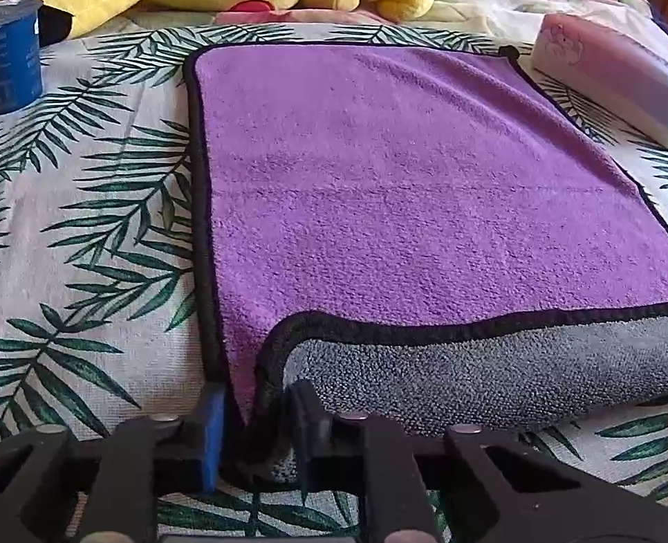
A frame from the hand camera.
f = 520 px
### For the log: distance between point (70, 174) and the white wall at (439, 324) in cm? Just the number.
not in the image

### For my depth test, please say which of point (207, 131) and the tissue pack is the farther object.
tissue pack

### distance camera the blue cup
[cm] Just the number.
24.5

### Find the purple towel. Give the pixel, then the depth in cm.
(403, 183), 25.9 centimetres

### i need the depth for point (105, 85)
[cm] Just the number.
30.1

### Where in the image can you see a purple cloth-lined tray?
not in frame

